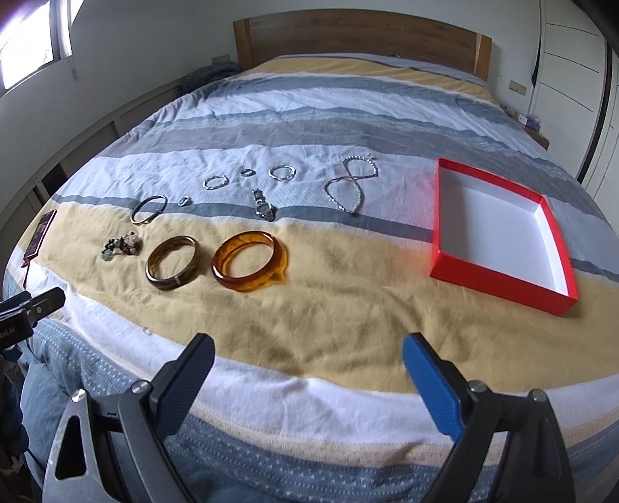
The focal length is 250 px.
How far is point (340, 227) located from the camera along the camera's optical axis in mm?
277

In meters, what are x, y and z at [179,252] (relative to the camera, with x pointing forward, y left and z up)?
(0.269, 0.156, 0.000)

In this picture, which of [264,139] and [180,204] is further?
[264,139]

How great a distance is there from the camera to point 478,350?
17.2cm

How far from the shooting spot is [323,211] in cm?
29.7

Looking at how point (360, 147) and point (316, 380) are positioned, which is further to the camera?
point (360, 147)

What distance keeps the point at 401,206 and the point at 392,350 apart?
0.19 meters

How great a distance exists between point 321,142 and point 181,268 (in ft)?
1.09

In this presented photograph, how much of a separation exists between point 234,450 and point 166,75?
212.7 cm

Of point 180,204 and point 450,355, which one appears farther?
point 180,204

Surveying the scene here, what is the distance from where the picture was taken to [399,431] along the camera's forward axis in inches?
5.39

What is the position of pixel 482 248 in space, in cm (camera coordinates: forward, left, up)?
(25.7, -21.7, 0.7)

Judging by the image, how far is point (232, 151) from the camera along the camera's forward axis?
44.6cm

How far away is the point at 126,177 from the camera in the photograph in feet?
1.39

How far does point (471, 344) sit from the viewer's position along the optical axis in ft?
0.58

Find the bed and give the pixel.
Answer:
[353,316]

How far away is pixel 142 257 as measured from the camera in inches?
10.73

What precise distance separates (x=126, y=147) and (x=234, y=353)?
2.537ft
